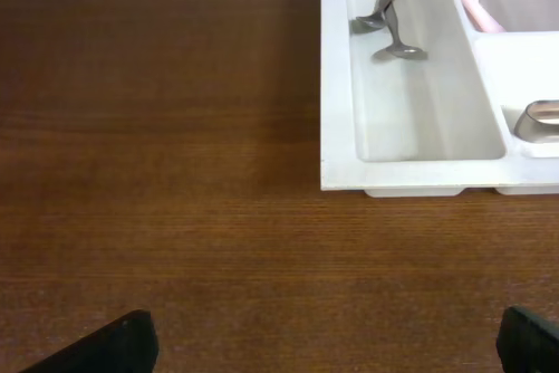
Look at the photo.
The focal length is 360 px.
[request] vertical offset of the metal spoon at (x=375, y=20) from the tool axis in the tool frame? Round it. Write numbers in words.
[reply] up by seven centimetres
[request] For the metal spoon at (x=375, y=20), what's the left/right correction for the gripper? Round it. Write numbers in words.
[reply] right by four centimetres
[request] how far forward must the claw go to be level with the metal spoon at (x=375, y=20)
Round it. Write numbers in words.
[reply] twenty-seven centimetres
